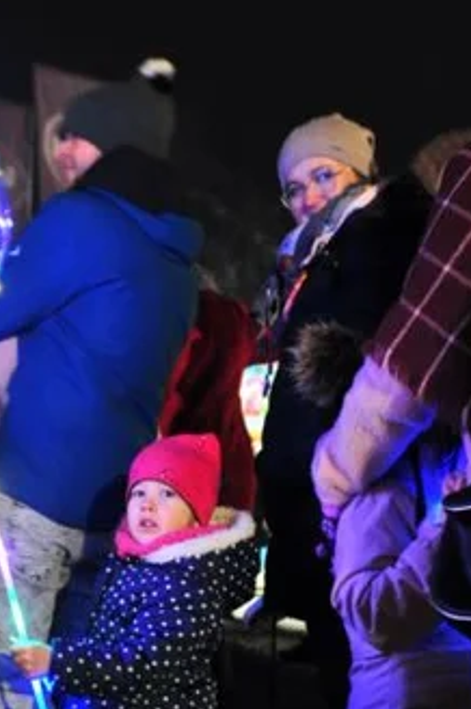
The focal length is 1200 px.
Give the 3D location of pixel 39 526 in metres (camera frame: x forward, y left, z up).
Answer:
(3.66, 0.61, -0.53)

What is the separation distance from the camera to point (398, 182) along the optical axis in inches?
127

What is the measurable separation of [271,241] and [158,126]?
18.2 ft

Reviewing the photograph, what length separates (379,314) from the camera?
310 centimetres

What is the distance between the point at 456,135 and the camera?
3.57m

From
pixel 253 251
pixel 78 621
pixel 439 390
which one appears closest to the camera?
pixel 439 390

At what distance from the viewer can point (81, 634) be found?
144 inches

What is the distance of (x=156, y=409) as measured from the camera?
3.99 m

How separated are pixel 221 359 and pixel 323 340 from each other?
1869 millimetres

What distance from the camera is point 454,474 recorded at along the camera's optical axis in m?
2.48

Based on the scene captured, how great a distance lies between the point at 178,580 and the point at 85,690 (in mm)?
381

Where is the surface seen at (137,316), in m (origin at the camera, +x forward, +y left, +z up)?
(3.73, 0.30, 0.12)

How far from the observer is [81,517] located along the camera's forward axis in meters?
3.71

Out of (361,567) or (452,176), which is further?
(361,567)

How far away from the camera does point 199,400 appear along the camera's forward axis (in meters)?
4.65

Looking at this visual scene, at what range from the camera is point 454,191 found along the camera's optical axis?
192 centimetres

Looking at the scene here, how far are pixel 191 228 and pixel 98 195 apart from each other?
39 centimetres

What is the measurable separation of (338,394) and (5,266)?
128 centimetres

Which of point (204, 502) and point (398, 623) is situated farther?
point (204, 502)

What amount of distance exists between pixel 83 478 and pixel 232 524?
2.04 feet

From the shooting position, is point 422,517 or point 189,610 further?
point 189,610

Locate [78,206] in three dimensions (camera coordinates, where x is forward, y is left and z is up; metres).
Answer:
(3.59, 0.46, 0.44)

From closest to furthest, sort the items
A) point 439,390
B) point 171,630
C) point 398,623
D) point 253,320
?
1. point 439,390
2. point 398,623
3. point 171,630
4. point 253,320
